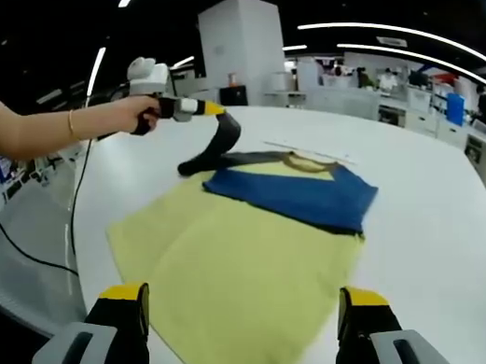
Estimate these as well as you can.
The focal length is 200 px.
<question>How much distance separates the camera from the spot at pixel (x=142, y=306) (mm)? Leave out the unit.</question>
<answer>75</answer>
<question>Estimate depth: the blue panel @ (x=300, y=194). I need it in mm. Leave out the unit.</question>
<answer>327</answer>
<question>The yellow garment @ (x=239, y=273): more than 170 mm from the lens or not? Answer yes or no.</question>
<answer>yes</answer>
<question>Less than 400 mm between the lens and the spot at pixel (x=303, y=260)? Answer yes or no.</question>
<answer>yes</answer>
